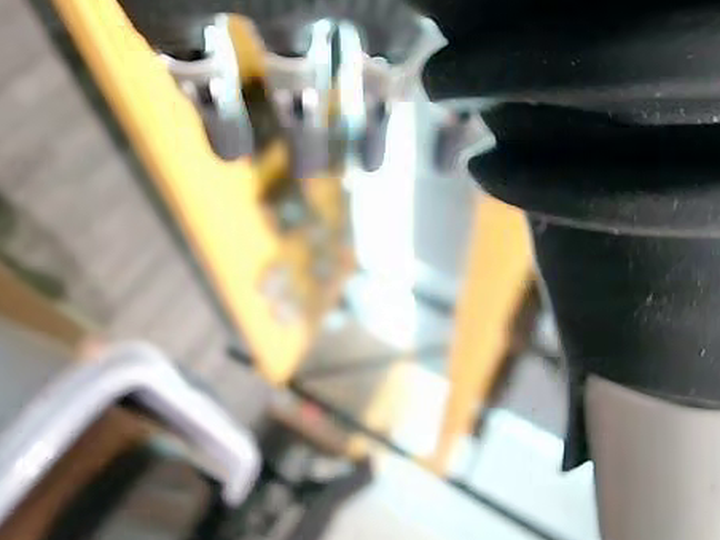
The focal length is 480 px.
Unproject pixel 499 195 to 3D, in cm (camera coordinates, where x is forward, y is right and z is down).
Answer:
(7.4, 2.1, -1.1)

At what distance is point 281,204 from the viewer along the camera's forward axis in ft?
3.01

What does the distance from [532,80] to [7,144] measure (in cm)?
79.6

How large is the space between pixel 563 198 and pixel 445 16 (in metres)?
0.03

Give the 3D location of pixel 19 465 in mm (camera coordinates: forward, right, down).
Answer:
(295, -220, 127)

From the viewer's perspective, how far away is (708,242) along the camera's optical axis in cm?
6.4

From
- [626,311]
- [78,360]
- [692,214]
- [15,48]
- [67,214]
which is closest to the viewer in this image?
[692,214]

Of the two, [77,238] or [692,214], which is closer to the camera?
[692,214]

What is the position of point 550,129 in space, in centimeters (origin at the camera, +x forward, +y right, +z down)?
(6.7, 2.5, -1.9)

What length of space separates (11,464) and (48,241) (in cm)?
57.8

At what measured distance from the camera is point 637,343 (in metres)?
0.08

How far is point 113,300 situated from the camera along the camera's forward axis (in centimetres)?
94.4

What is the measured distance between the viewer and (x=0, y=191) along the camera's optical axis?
65.9 cm

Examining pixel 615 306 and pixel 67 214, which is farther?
pixel 67 214

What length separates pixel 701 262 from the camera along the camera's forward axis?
0.07m

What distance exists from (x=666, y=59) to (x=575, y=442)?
74 millimetres

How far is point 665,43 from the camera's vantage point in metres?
0.05

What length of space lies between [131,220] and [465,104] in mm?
950

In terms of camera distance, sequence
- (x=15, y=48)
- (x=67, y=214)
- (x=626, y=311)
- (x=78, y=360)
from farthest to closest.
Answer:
(x=67, y=214), (x=15, y=48), (x=78, y=360), (x=626, y=311)

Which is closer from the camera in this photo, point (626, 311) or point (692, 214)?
point (692, 214)

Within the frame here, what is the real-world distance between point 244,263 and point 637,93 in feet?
2.91

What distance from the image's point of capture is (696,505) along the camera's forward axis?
0.09 m

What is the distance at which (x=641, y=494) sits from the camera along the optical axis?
3.64 inches
